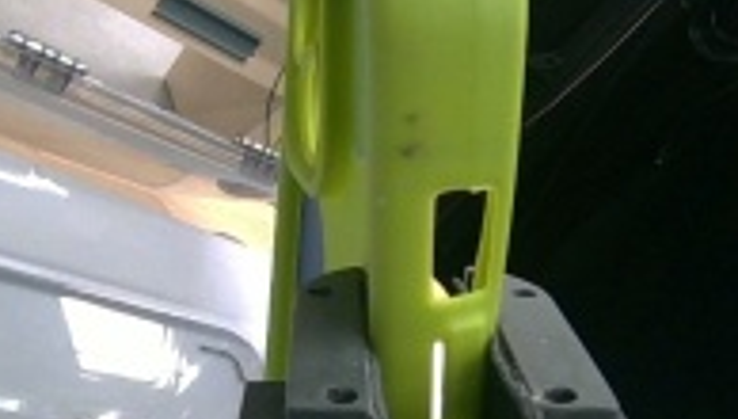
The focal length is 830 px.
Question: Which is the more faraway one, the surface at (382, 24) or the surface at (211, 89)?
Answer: the surface at (211, 89)

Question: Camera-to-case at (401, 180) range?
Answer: 3.5 inches

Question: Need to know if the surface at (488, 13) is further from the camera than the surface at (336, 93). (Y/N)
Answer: N

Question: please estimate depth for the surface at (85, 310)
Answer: 14.4 inches

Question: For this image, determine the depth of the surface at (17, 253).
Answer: 14.2 inches

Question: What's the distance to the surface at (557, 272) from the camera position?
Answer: 63.7 inches

